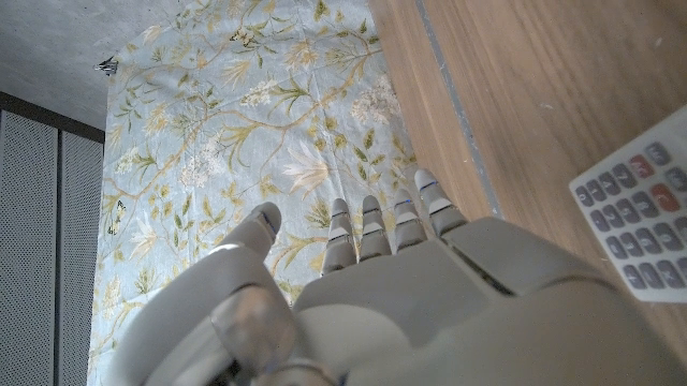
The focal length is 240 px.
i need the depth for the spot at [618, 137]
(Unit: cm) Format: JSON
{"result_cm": 10.5}
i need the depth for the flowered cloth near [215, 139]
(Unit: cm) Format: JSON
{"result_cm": 58.4}
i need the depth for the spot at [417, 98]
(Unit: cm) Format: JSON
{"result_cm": 39.1}
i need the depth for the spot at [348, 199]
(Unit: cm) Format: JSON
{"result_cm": 48.3}
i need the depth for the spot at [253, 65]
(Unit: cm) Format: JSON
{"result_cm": 64.2}
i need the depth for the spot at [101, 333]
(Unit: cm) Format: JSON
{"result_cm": 55.0}
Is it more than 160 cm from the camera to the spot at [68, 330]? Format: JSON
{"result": false}
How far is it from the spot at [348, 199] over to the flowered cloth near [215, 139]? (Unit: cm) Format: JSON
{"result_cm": 36.2}
